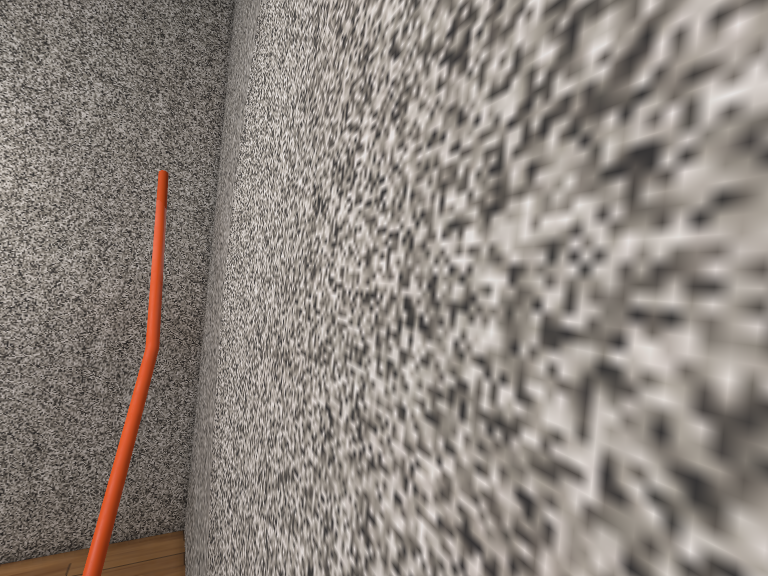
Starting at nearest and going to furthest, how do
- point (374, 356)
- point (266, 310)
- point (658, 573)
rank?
1. point (658, 573)
2. point (374, 356)
3. point (266, 310)

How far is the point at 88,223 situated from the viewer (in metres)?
1.38

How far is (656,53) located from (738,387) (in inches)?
3.59

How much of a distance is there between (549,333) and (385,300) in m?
0.12

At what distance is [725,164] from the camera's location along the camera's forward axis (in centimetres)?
9.3

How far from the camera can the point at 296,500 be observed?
353mm

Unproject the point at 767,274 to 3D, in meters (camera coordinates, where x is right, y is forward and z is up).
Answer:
(0.084, 0.085, 0.003)

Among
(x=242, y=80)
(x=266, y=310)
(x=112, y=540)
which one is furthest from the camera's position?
(x=112, y=540)

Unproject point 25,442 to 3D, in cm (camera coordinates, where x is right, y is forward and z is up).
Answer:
(-122.2, 132.0, -52.7)

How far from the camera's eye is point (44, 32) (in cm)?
130.0

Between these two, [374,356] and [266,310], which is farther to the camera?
[266,310]

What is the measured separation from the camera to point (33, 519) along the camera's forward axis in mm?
1338

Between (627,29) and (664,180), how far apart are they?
0.05m

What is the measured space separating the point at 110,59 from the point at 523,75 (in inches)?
69.69

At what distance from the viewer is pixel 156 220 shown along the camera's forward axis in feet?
3.71

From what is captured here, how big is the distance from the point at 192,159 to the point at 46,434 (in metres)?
1.11

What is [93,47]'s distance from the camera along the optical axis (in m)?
1.36

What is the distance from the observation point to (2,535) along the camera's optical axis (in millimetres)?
1302

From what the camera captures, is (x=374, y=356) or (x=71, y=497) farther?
(x=71, y=497)

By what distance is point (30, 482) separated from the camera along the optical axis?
1.33 metres

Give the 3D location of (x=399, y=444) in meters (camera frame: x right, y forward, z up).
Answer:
(0.008, 0.209, -0.084)

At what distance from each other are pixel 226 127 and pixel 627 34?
1.54 m

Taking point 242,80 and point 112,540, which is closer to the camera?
point 242,80
